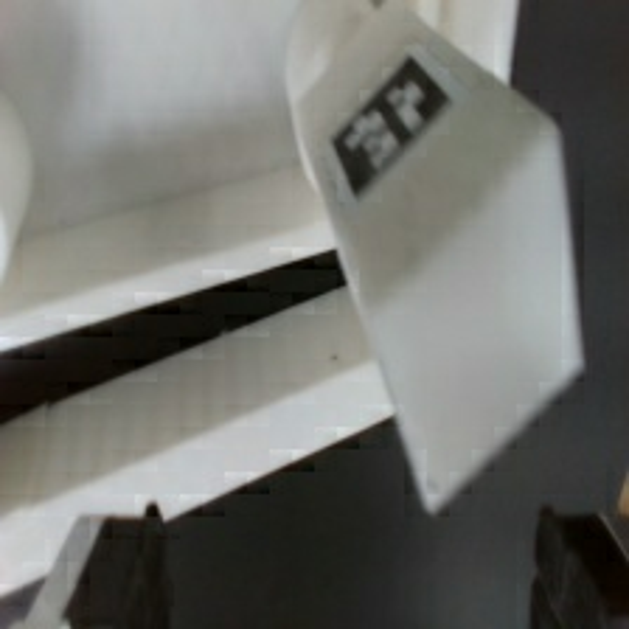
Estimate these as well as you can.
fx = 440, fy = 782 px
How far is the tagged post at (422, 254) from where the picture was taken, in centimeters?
6.8
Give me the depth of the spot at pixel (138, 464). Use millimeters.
161
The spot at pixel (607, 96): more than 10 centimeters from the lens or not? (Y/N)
Y
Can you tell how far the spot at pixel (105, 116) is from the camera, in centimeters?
14.3
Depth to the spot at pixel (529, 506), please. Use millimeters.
284
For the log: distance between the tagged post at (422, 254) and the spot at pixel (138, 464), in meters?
0.128
